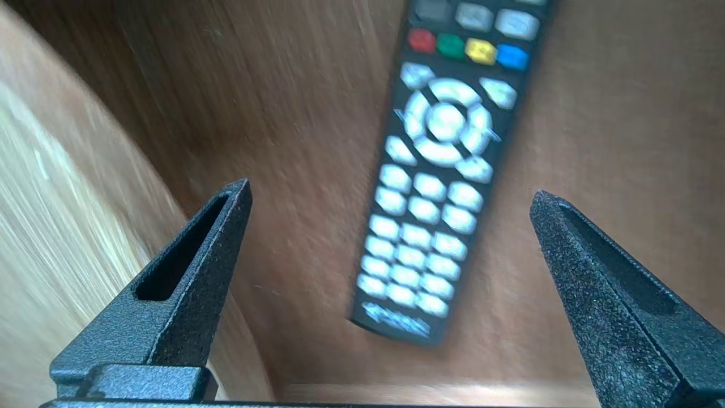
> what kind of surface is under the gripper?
a brown, wood-look surface
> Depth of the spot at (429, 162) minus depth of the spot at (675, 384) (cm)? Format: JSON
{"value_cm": 8.6}
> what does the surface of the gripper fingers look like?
dark with a fine speckled texture
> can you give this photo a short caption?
a gripper reaching toward a tv remote
